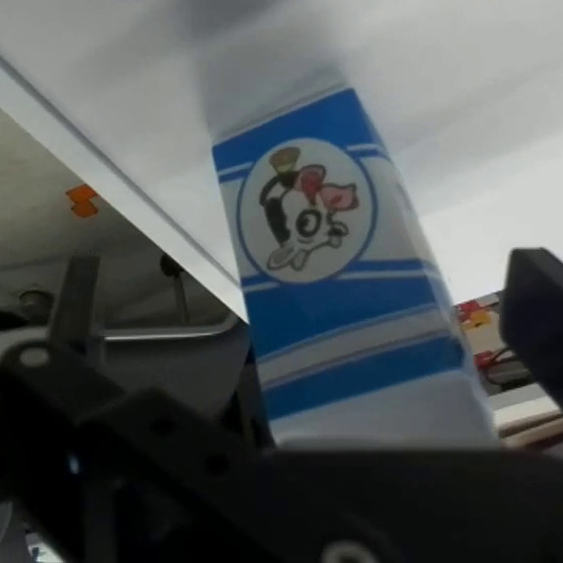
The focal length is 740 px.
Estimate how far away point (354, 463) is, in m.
0.092
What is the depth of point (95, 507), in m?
0.097
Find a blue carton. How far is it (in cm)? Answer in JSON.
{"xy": [362, 358], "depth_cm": 14.9}
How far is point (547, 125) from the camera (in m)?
0.208
